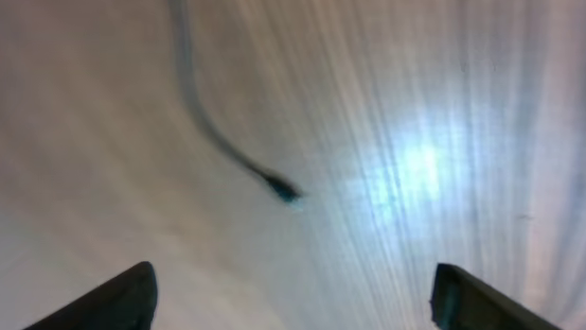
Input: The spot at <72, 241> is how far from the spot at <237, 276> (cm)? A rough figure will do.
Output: 27 cm.
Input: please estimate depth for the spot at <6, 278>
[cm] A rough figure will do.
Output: 50 cm.
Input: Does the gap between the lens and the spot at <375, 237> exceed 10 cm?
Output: Yes.
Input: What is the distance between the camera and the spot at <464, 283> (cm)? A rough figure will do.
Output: 8 cm.
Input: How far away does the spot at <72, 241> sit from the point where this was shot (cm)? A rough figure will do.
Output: 47 cm.
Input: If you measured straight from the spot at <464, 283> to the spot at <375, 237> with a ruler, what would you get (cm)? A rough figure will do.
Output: 15 cm.
